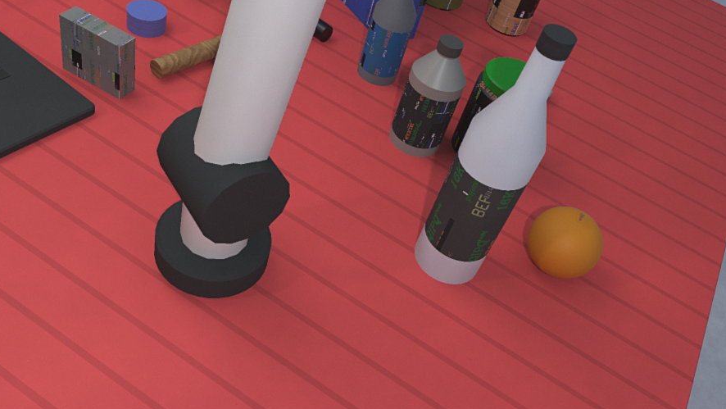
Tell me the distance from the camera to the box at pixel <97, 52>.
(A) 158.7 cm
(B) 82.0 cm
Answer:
(B) 82.0 cm
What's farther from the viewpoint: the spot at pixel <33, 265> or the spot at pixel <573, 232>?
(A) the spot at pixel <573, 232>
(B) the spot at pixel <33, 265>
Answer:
(A) the spot at pixel <573, 232>
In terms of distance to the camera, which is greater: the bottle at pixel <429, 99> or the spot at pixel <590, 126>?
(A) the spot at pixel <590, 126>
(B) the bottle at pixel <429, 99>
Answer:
(A) the spot at pixel <590, 126>
